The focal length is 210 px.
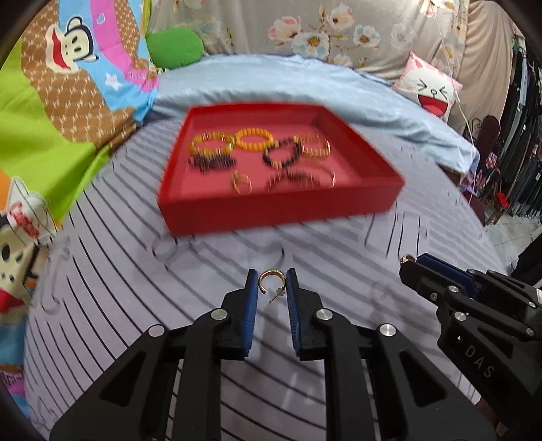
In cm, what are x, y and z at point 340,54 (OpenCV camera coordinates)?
(41.0, -98.3, 89.4)

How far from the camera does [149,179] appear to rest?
0.772 ft

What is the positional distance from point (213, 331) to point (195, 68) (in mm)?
987

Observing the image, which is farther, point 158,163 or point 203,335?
point 158,163

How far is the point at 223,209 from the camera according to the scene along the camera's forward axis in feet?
0.539

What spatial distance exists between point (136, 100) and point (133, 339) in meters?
0.497

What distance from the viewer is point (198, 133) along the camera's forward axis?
1.050 ft

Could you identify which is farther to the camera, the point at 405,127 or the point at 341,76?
the point at 341,76

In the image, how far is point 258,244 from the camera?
0.605 ft

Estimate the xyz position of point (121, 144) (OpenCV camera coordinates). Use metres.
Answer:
(-0.305, -0.154, 0.324)

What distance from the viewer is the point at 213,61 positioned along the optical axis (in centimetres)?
79.9

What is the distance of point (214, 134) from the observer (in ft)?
1.006

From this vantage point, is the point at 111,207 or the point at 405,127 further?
the point at 405,127

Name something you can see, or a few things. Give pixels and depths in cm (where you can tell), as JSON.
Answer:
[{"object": "small open gold hoop earring", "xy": [271, 279]}, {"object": "grey striped bedcover", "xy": [338, 245], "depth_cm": 19.0}, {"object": "red tray", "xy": [271, 211], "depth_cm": 17.8}]

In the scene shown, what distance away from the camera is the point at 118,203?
0.666 ft

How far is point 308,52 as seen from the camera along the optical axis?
906 millimetres

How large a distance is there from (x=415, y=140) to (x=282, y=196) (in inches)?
23.15

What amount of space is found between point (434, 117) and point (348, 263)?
1.033 m
